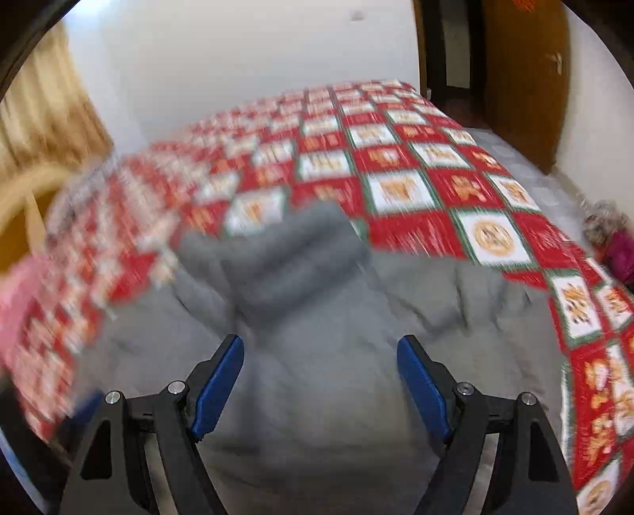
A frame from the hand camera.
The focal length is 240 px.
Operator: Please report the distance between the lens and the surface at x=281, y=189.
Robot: 13.2 inches
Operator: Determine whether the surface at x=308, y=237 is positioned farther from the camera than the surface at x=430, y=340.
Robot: yes
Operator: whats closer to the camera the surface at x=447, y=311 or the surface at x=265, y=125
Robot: the surface at x=447, y=311
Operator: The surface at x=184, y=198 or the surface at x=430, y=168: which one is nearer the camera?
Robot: the surface at x=430, y=168
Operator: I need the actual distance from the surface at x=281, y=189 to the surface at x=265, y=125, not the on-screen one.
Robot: 14.3 inches
